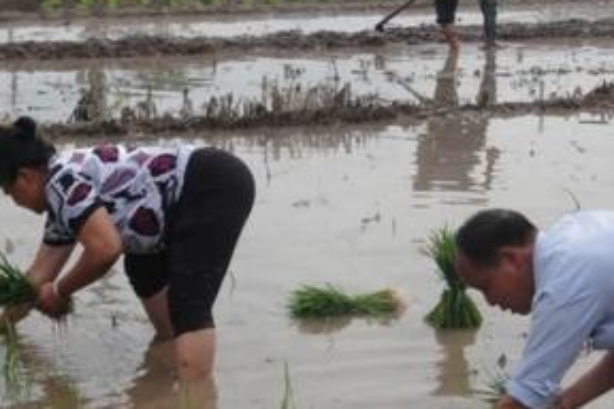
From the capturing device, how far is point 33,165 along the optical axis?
4802 mm

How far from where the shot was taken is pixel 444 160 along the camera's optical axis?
885cm

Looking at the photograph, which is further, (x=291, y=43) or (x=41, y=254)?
(x=291, y=43)

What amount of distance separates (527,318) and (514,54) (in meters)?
8.10

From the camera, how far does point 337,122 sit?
999cm

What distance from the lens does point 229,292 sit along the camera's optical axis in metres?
6.27

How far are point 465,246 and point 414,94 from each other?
24.8 ft

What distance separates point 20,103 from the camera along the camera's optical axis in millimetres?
11328

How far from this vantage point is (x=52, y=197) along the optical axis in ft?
16.0

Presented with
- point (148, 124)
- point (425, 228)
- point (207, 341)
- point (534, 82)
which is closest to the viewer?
point (207, 341)

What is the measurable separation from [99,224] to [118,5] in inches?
554

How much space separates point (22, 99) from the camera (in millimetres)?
11524

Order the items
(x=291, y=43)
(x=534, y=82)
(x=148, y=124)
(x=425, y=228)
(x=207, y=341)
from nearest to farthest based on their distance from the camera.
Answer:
1. (x=207, y=341)
2. (x=425, y=228)
3. (x=148, y=124)
4. (x=534, y=82)
5. (x=291, y=43)

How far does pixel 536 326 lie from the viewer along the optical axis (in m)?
3.55

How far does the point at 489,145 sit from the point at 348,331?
369 cm

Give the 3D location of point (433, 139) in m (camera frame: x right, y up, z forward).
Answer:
(0.82, 0.42, 9.47)

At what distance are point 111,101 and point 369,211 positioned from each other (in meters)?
4.23

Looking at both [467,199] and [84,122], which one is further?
[84,122]

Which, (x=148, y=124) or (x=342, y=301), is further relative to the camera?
(x=148, y=124)

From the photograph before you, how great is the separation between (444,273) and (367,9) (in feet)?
40.8

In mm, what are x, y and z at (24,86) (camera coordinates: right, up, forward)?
(-2359, 988, 12182)

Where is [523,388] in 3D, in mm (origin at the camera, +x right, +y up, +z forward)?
(529, -451, 3563)

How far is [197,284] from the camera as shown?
500 centimetres
